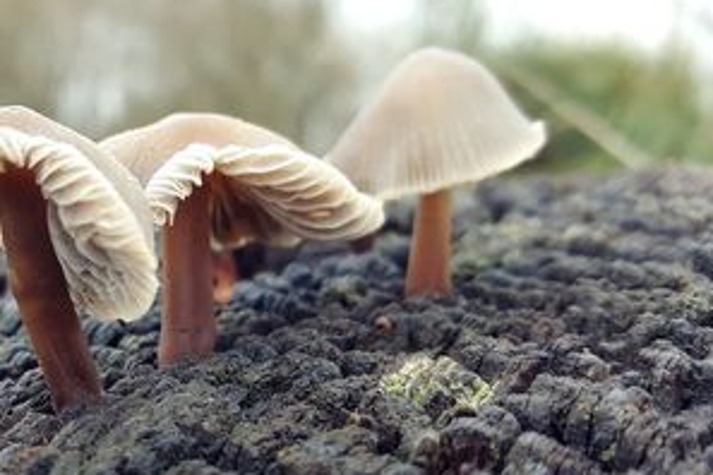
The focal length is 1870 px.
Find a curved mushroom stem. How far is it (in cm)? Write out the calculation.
Location: (44, 293)
Opposite edges: (8, 171), (78, 404)
Apparent size = sqrt((78 - 8)**2 + (404 - 171)**2) = 243 px
True size ~ 2.1 cm
Depth = focal length * true size / apparent size = 1870 * 2.1 / 243 = 16.2 cm
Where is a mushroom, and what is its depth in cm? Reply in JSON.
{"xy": [20, 214], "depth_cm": 16.2}
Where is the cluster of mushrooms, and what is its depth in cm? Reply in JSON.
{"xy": [186, 197], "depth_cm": 17.1}
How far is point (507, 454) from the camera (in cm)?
14.8
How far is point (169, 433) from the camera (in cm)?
15.2
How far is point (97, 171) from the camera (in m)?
0.148
